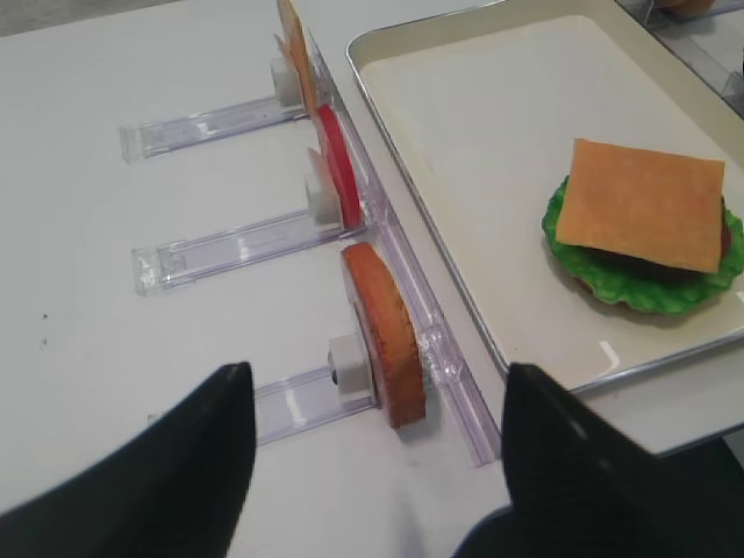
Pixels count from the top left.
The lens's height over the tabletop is 0.32 meters.
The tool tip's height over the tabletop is 0.20 meters.
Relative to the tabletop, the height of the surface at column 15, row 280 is 0.00 meters.
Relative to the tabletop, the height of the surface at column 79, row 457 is 0.00 meters.
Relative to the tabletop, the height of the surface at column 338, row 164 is 0.07 meters.
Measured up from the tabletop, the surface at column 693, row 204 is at 0.05 meters.
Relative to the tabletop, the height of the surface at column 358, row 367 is 0.04 meters.
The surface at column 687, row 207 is 0.05 meters above the tabletop.
